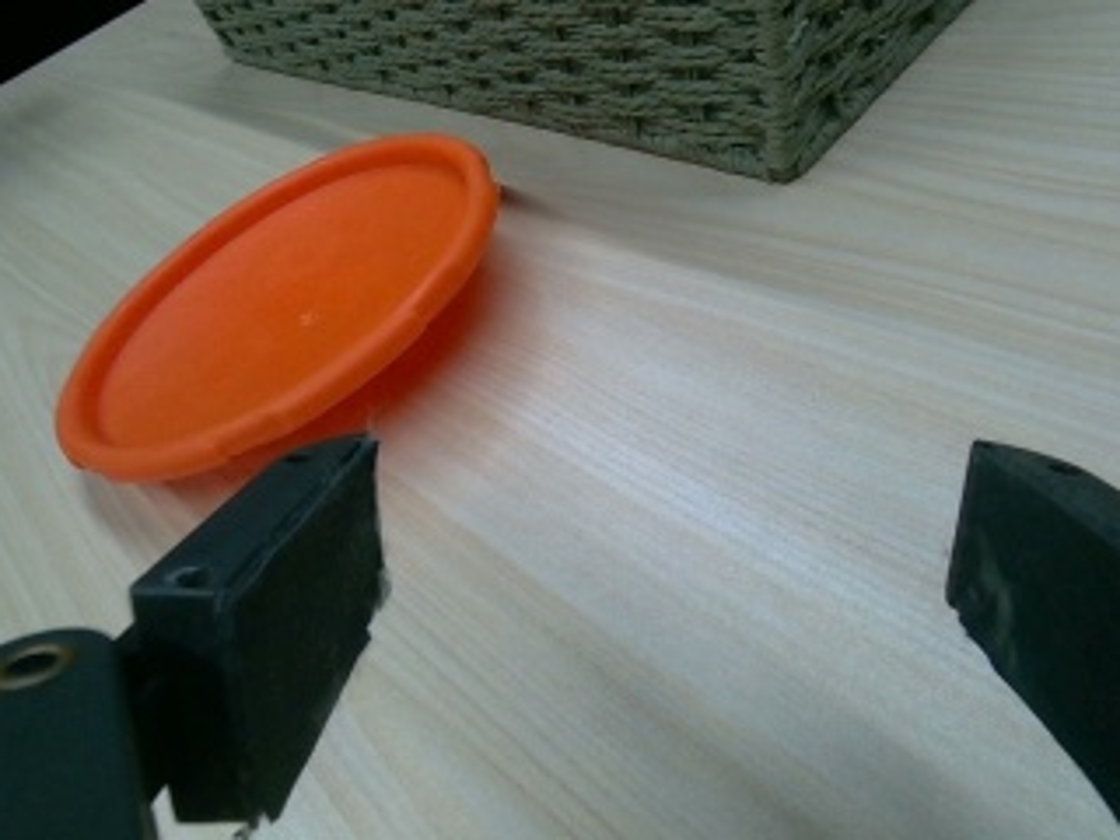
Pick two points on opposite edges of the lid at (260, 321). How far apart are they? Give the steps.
Real span ≈ 14.2 cm
Endpoints: (75, 461), (481, 156)
Span in the image = √((481 - 75)² + (461 - 156)²) = 508 px
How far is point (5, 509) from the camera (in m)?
0.236
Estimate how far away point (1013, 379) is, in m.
0.165
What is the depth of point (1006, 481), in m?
0.086
